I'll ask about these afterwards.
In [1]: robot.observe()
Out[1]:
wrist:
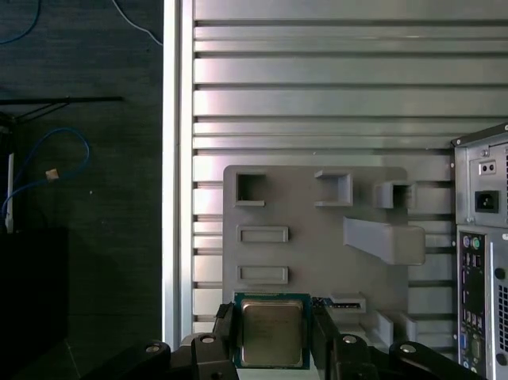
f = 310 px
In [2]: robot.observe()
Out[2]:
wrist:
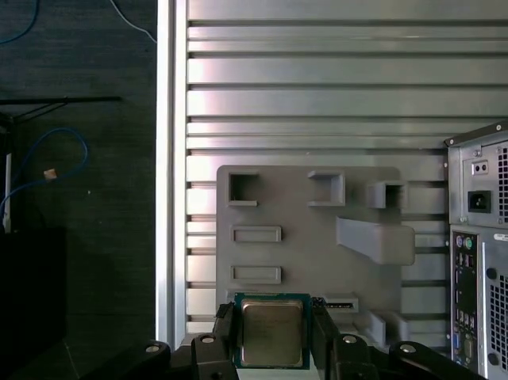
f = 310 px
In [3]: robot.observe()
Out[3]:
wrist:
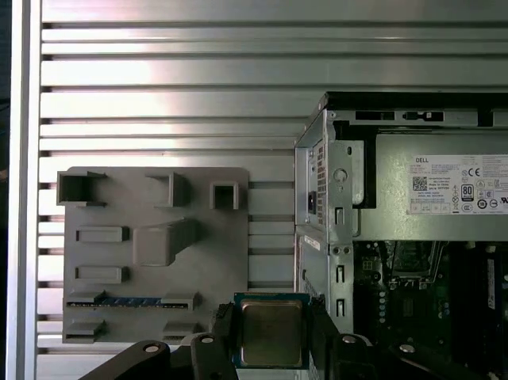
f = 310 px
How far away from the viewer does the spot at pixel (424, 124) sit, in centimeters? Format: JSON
{"value_cm": 21.3}
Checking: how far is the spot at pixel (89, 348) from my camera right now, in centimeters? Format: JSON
{"value_cm": 37.2}
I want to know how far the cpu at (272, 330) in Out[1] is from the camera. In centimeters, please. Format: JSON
{"value_cm": 14.8}
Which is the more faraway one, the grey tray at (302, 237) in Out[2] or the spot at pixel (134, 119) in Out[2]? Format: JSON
{"value": "spot at pixel (134, 119) in Out[2]"}
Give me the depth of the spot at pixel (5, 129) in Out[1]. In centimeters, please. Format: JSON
{"value_cm": 111.1}
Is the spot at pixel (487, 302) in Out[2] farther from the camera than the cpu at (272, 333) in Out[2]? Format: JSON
{"value": true}
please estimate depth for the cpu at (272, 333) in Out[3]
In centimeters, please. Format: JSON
{"value_cm": 14.9}
